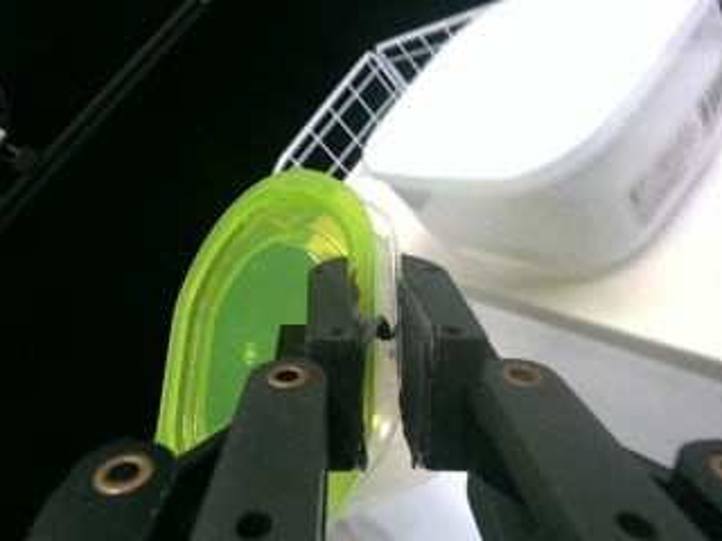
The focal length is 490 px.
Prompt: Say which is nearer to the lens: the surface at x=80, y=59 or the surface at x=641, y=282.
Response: For the surface at x=80, y=59 versus the surface at x=641, y=282, closer to the camera is the surface at x=641, y=282.

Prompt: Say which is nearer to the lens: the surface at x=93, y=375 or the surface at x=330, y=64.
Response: For the surface at x=93, y=375 versus the surface at x=330, y=64, closer to the camera is the surface at x=93, y=375.

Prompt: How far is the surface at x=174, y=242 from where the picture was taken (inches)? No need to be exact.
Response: The surface at x=174, y=242 has a depth from the camera of 44 in.

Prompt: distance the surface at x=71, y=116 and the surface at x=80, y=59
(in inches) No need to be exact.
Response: A string stretched from the surface at x=71, y=116 to the surface at x=80, y=59 would measure 5 in.

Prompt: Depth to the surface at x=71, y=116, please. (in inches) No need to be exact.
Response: The surface at x=71, y=116 has a depth from the camera of 38 in.

